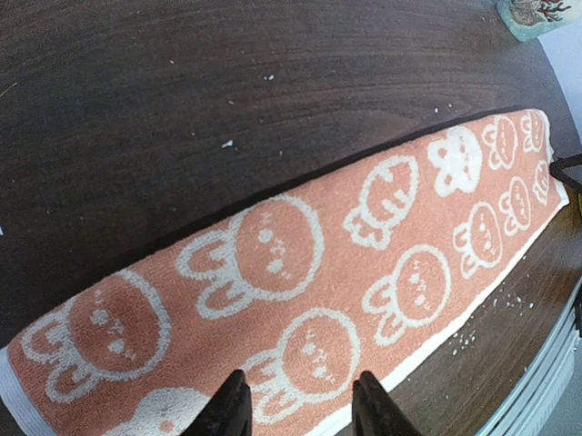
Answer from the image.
[request] Please say distance from gripper finger tip until the orange towel at (350, 272). Use mm. Roughly is fine.
[reply] 72
